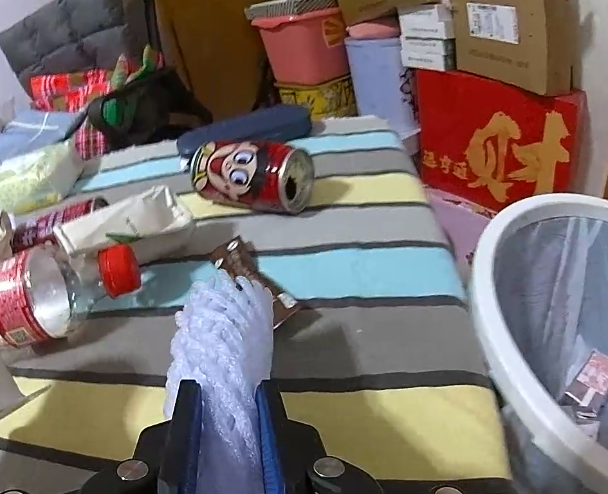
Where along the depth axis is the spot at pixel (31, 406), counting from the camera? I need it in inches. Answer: Roughly 7 in
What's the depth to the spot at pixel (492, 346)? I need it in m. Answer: Roughly 0.17 m
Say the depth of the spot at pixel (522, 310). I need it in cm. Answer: Roughly 28 cm
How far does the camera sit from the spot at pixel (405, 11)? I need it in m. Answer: Roughly 0.75 m
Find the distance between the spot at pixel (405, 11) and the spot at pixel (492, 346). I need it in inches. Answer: Roughly 33 in
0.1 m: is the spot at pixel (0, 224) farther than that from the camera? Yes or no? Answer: Yes
